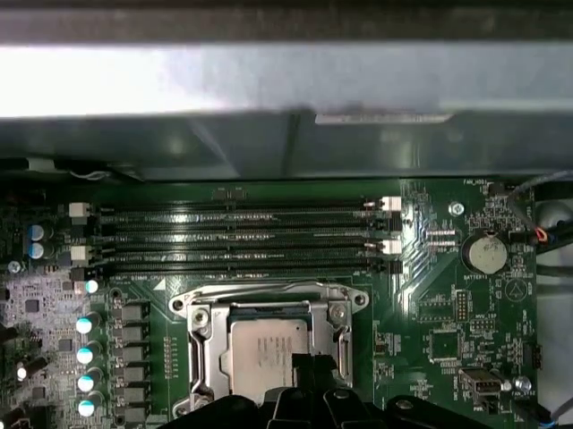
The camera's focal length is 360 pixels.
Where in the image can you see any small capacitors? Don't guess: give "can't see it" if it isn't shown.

column 85, row 353

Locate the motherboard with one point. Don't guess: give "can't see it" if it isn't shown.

column 448, row 332

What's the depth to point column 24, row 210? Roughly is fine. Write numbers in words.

eighteen centimetres

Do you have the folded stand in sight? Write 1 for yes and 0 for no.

0

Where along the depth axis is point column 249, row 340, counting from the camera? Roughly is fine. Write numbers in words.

eighteen centimetres

